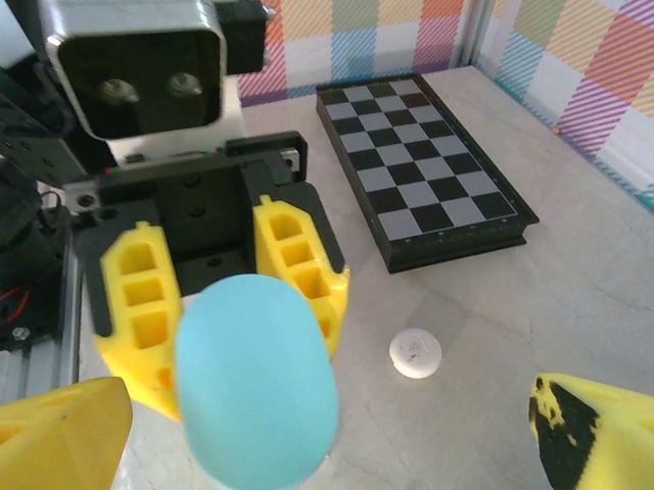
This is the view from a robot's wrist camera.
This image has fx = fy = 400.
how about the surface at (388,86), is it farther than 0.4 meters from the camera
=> Yes.
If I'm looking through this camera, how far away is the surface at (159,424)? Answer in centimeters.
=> 35.9 centimeters.
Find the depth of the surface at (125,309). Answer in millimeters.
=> 118 millimeters.
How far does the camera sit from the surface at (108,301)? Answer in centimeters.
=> 11.9 centimeters.
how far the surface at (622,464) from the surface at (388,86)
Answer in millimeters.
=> 657 millimeters.
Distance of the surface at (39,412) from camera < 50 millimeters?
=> No.
